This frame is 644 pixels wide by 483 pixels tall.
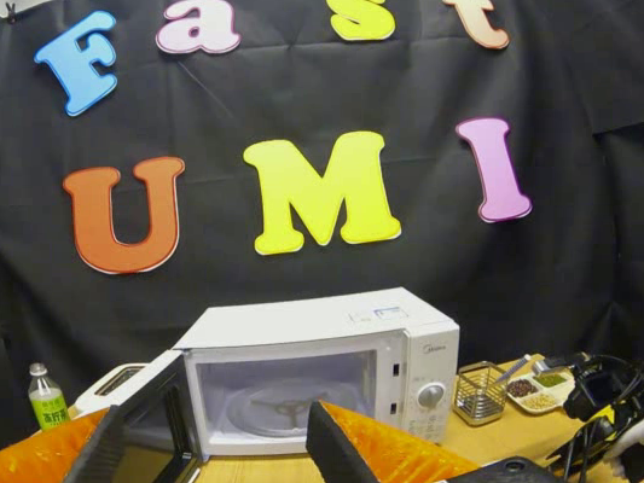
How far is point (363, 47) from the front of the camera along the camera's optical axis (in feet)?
2.904

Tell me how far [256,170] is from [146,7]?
25.59 inches

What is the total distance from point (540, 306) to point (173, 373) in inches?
34.94

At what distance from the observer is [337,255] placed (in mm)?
859

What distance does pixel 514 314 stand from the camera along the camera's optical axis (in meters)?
0.885

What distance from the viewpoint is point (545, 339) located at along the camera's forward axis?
884mm

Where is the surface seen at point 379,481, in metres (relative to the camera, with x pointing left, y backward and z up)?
(-0.021, -0.085, -0.072)

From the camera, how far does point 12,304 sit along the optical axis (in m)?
0.722

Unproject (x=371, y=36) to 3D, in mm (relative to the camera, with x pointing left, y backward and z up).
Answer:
(-166, -890, 603)

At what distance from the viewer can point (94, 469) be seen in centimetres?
8.2

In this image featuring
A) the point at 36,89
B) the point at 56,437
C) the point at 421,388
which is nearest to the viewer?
the point at 56,437

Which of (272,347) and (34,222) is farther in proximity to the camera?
(34,222)

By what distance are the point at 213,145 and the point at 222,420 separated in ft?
2.161

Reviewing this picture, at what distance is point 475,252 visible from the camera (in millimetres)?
875

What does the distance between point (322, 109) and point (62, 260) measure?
2.441 ft

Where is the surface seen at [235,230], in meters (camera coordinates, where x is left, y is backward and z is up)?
(0.190, -0.831, 0.029)

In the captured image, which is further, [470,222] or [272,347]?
[470,222]

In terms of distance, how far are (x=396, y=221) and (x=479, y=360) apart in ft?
1.464

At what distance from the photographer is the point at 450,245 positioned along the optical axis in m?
0.872

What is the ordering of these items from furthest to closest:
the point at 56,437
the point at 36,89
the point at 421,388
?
the point at 36,89, the point at 421,388, the point at 56,437

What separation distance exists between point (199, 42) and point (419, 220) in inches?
28.99

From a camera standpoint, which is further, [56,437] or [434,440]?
[434,440]

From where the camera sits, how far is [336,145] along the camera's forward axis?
86.8cm
